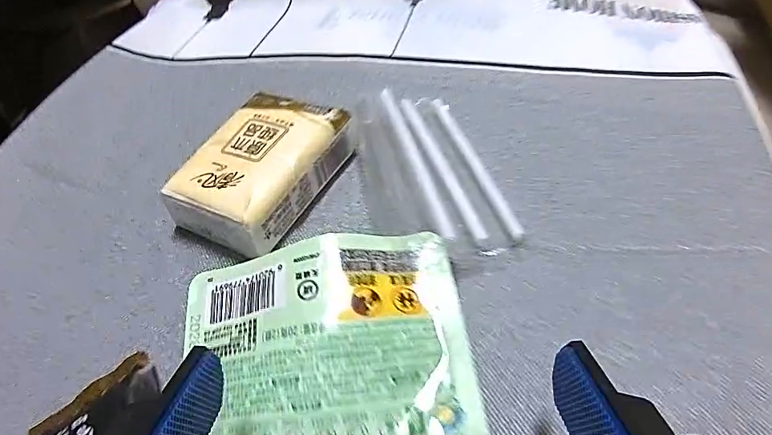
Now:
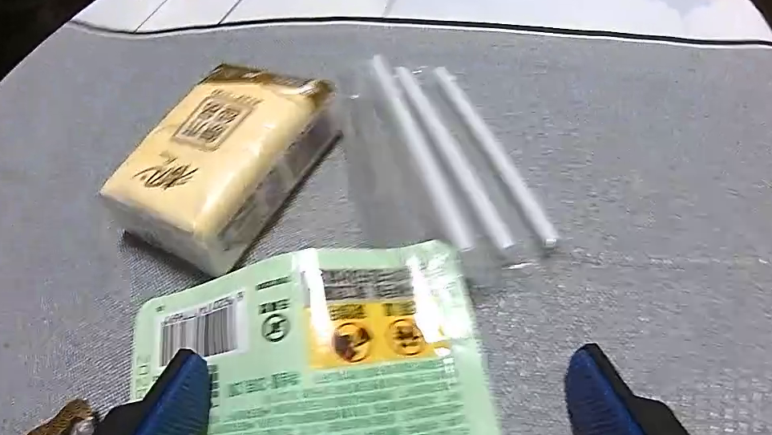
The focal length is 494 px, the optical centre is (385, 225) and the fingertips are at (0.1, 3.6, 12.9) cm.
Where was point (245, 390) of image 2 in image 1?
[280, 335]
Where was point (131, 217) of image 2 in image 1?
[188, 211]
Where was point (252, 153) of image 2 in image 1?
[288, 164]
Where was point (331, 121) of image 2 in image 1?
[349, 141]
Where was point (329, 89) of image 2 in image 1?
[347, 116]
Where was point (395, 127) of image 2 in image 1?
[399, 146]
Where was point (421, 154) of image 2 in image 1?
[418, 167]
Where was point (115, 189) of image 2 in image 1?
[174, 189]
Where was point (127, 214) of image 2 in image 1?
[185, 209]
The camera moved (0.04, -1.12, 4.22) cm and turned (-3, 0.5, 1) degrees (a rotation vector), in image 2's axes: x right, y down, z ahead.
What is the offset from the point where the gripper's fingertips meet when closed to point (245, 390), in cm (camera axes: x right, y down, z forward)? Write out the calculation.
Match in image 1: (280, 335)
Lens distortion: small
Corrected for the turn = (280, 335) rotated by (3, -0.5, -1) degrees = (278, 310)
Shift in y = 310 - 390 = -80 px
Pixels from centre = 310 - 225 = 85 px
Depth = (focal length * move down - pixels from centre * move ahead) / shift = (494 * (-1.12) - 85 * 4.22) / (-80) = (-553.28 - 358.7) / (-80) = -911.98 / (-80) = 11.4 cm
Right of the camera ≈ -3.5 cm
Down from the camera ≈ 4.1 cm
From the fingertips = (right, down, depth) - fingertips = (-3.5, 4.1, 11.4) - (0.1, 3.6, 12.9) = (-3.6, 0.5, -1.5) cm
Would closing now pinch that exact spot? maybe
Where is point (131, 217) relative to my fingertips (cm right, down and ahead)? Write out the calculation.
Match in image 1: (188, 211)
Lens distortion: too large to triangulate
Depth by eye ≈ 14.6 cm
Right of the camera ≈ -8.3 cm
Down from the camera ≈ -0.3 cm
From the fingertips = (right, down, depth) - fingertips = (-8.3, -0.3, 14.6) - (0.1, 3.6, 12.9) = (-8.4, -3.9, 1.7) cm
Would closing now pinch that exact spot? no
